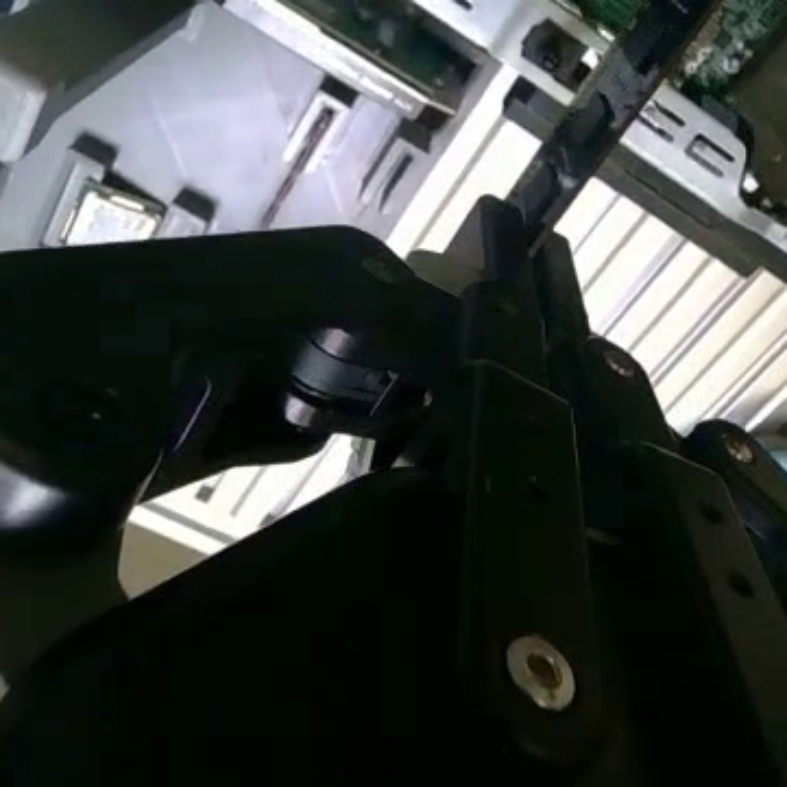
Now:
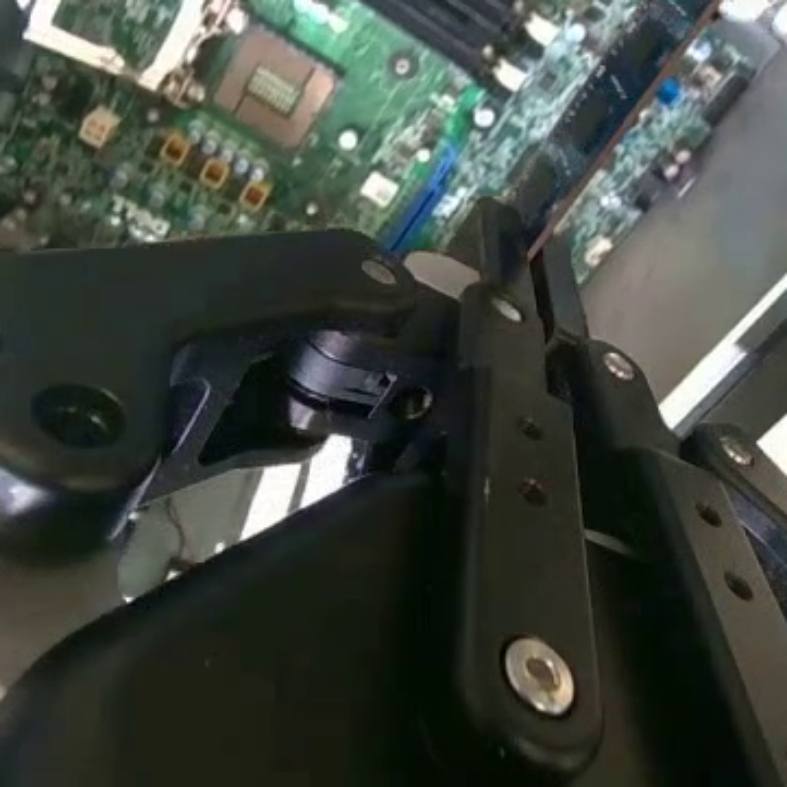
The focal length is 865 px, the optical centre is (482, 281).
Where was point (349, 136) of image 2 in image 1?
out of view
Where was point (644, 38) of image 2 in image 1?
moved
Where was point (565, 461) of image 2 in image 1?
on the gripper
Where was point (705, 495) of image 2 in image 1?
on the gripper
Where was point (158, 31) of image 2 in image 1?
out of view
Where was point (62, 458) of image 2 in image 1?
on the gripper
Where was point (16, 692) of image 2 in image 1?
on the gripper
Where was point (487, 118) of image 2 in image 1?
out of view
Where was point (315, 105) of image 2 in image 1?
out of view
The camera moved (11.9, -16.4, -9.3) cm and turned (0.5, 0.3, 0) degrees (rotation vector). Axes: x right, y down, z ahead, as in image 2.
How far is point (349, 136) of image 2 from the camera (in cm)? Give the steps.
Match in image 1: out of view, so can't triangulate
Depth ≈ 35.7 cm
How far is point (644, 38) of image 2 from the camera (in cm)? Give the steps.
Match in image 1: it moved, so can't triangulate
Depth ≈ 14.5 cm
